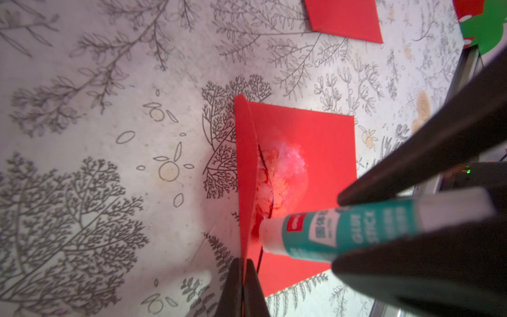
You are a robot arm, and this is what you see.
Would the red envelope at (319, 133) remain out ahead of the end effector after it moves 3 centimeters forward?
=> yes
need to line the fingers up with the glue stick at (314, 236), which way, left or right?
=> right
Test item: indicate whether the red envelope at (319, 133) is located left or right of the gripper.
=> right
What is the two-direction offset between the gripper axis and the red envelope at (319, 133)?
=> 5.4 centimeters right, 4.8 centimeters up
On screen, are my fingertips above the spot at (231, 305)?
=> yes
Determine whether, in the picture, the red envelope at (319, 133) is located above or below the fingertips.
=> above
